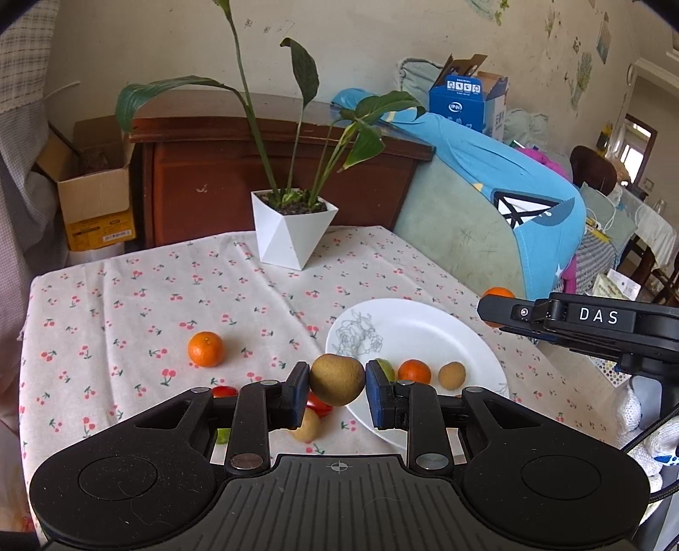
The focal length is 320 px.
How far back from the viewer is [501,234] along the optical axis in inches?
18.10

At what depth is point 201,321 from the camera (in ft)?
0.978

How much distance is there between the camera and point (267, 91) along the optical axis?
66.5 cm

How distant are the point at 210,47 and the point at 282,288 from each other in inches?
24.31

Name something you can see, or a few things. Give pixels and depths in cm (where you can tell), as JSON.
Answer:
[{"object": "small kiwi", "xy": [452, 375], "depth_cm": 29.3}, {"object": "bench", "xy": [127, 297], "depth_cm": 28.8}, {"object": "white plate", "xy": [425, 326], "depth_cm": 37.2}, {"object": "small brown fruit", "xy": [308, 426]}]

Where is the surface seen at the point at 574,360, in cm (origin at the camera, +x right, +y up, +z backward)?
(96.8, -28.0, -103.5)

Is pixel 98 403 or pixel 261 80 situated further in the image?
pixel 261 80

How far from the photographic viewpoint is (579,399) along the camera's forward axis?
13.17 inches

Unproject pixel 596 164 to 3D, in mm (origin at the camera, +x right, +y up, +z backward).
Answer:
(1592, 806, -1378)

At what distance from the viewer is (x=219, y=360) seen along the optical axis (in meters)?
0.257

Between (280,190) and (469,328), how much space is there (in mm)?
309

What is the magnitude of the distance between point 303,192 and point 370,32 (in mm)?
647

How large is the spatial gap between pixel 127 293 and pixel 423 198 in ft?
1.687

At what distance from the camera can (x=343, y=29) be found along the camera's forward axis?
24.68 inches

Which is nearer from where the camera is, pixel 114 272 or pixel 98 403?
pixel 98 403

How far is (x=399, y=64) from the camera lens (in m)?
0.605

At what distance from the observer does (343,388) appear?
0.140 m

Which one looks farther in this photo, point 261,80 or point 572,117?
point 572,117
